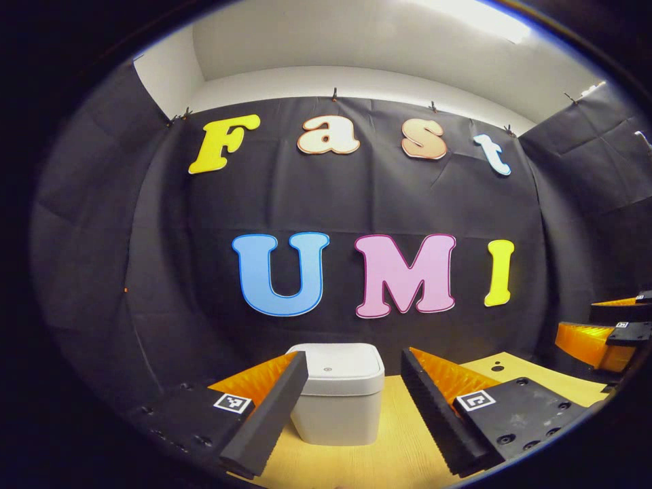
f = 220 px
1. what depth is the spot at (233, 282) at
A rough figure will do. Write numbers in words.
twenty-eight inches
2. Determine whether the spot at (218, 236) is positioned at a distance of less than 40 inches from the camera. Answer yes or no.
yes
3. I'd like to know the distance between the spot at (233, 282) and the spot at (451, 248). A rough figure will do. Write numbers in words.
thirty-one inches
4. Please tell me the depth of the spot at (341, 395) as seen from the camera. A rough figure will do. Write numbers in words.
twelve inches
5. How far into the scene is the spot at (377, 266), counting from the camera? A rough figure will do. Write numbers in words.
twenty-seven inches
6. Tell me the distance between the spot at (183, 164) and the spot at (311, 156). A rough figure will do. Write numbers in words.
twenty-three inches
7. What is the direct line distance between the spot at (218, 236) and the spot at (341, 395)? A rough figure will do. Write numbers in words.
twenty-seven inches
8. What is the distance between the camera and the spot at (311, 156)? A rough figure will do. Write numbers in words.
twenty-nine inches
